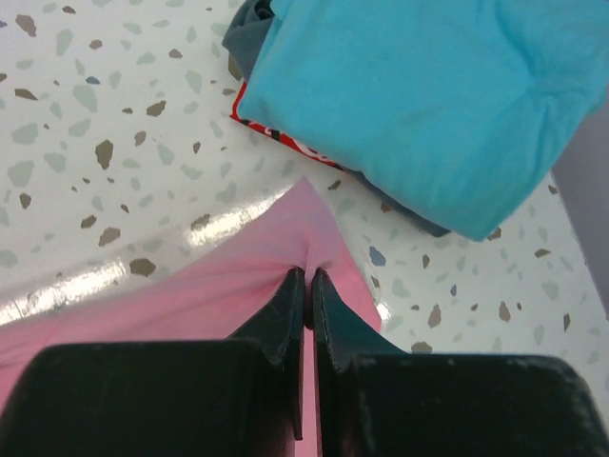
Q: How far does the camera sit from pixel (96, 257)?
A: about 31.4 centimeters
Q: What is the distance between pixel (144, 97) and pixel (149, 228), measured point to point?
A: about 11.5 centimeters
Q: does pixel (253, 100) sit closer to the lens than pixel (49, 181) does
Yes or no?
A: yes
Q: Distance from camera to pixel (144, 97): does it exceed 10 centimeters? Yes or no?
A: yes
